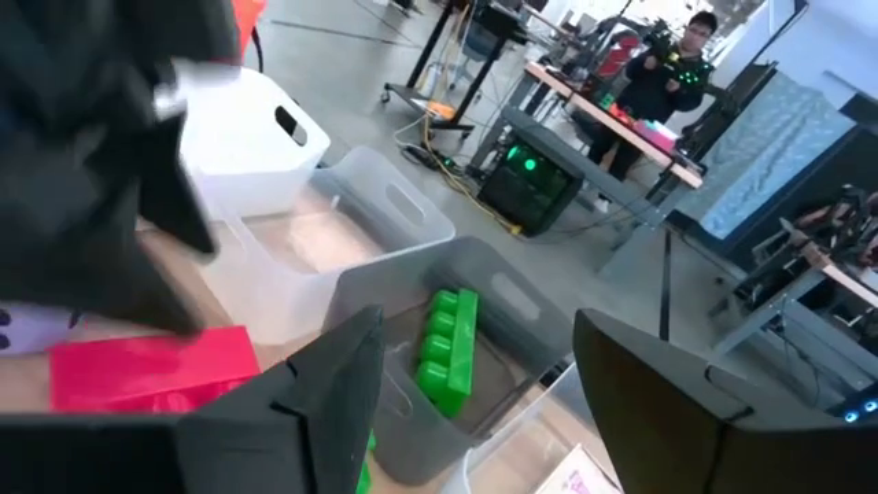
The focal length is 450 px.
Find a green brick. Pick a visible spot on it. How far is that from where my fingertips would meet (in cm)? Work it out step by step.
Where the fingertips would meet: at (482, 324), depth: about 10.9 cm
Green brick: at (446, 349), depth: about 36.3 cm
Ahead = object depth - fingertip depth = 36.3 - 10.9 = 25.4 cm
Right of the fingertips: about -0.4 cm
Down from the fingertips: about 6.3 cm
Distance = sqrt(ahead^2 + right^2 + down^2) = sqrt(25.4^2 + (-0.4)^2 + 6.3^2) = 26.2 cm
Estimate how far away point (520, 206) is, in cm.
289.8
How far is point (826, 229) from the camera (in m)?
3.35
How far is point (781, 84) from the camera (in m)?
4.46
